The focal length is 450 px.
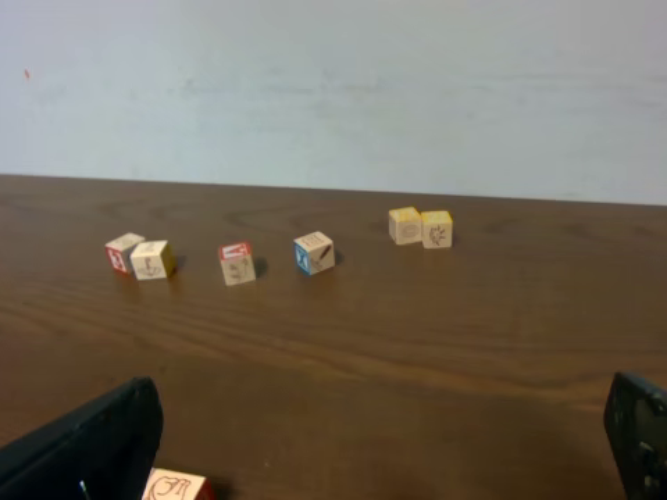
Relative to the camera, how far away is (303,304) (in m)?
0.42

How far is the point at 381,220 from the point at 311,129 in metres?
0.16

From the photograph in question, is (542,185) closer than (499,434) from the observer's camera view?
No

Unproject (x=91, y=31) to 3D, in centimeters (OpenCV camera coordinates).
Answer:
(-32.4, -29.5, 63.2)

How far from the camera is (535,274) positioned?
0.42m

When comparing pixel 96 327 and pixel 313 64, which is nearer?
pixel 96 327

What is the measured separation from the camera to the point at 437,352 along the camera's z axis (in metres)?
0.34

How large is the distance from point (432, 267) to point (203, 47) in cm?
41.0

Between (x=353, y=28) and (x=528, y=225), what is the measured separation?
1.007 ft

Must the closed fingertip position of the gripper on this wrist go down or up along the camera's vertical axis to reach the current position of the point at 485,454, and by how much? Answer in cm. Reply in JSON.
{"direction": "down", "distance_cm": 9.0}

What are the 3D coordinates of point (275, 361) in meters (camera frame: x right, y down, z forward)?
(-0.044, 0.087, 0.355)

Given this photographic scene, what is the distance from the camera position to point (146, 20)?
599mm

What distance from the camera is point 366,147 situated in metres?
0.59

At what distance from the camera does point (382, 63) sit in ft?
1.74

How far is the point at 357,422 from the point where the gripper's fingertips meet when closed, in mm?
218

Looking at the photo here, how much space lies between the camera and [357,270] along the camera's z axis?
457 millimetres

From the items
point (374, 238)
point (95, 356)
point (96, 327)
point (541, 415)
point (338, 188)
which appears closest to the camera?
point (541, 415)

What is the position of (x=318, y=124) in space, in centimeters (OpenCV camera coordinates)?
(-1.8, -16.5, 59.4)

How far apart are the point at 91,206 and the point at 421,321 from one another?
517mm

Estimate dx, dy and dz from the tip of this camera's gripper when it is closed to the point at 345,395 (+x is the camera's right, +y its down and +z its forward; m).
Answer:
(0.001, 0.068, 0.224)

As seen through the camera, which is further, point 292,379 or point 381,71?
point 381,71

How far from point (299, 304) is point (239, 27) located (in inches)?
14.40

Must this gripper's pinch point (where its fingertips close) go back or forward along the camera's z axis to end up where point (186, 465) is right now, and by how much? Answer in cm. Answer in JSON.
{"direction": "forward", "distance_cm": 19.0}

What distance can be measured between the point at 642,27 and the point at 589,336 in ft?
1.10

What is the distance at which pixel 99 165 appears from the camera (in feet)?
2.45

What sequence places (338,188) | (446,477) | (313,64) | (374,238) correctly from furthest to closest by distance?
(338,188) → (313,64) → (374,238) → (446,477)

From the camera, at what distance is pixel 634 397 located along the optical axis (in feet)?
0.27
